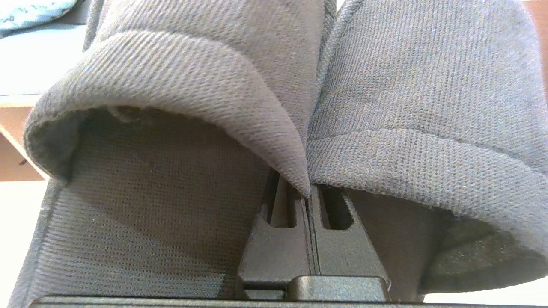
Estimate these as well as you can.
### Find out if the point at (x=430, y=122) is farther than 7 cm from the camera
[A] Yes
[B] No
A

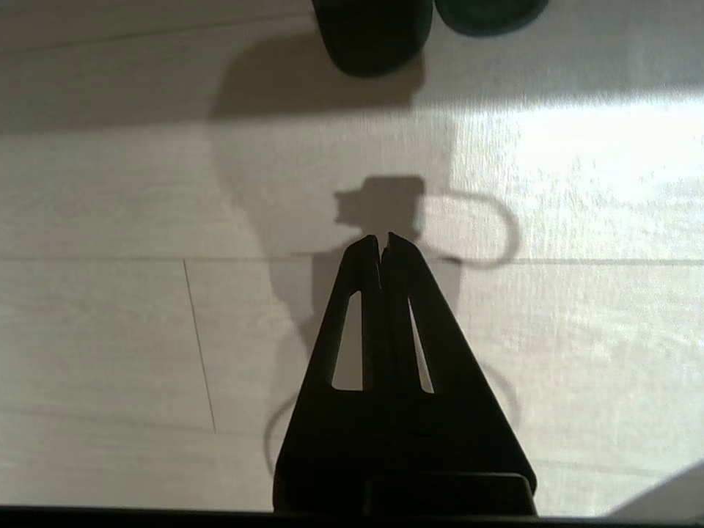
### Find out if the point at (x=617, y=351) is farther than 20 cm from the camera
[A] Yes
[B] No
A

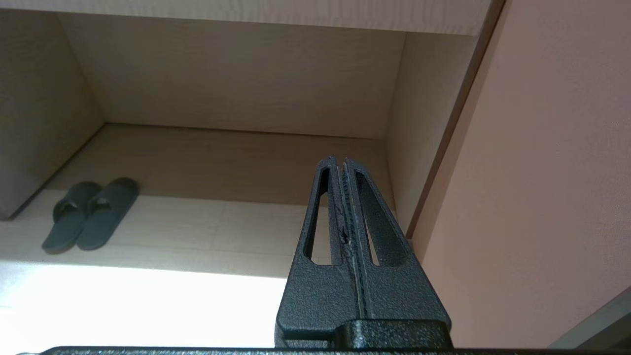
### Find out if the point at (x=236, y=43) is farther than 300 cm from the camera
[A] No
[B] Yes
A

